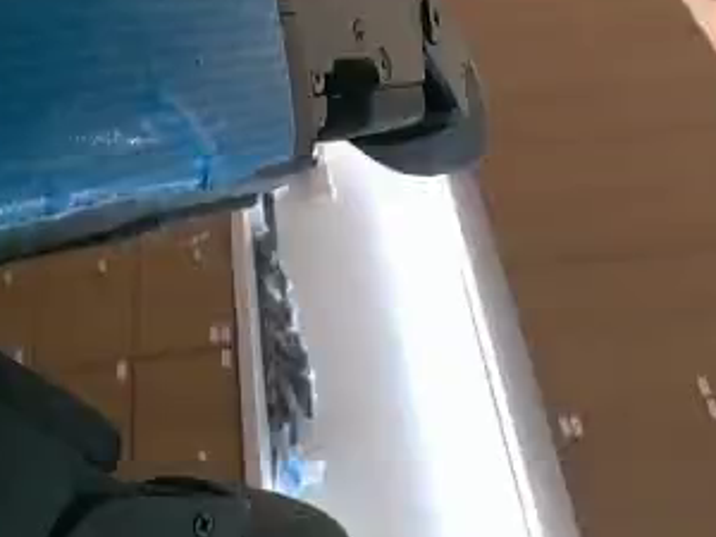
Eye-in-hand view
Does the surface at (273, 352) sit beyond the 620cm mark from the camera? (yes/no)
No

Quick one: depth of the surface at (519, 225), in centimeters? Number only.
240

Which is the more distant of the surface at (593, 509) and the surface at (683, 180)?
surface at (683, 180)

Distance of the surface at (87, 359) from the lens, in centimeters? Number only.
227

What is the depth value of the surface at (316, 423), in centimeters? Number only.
238

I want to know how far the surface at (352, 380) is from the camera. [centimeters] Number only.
247

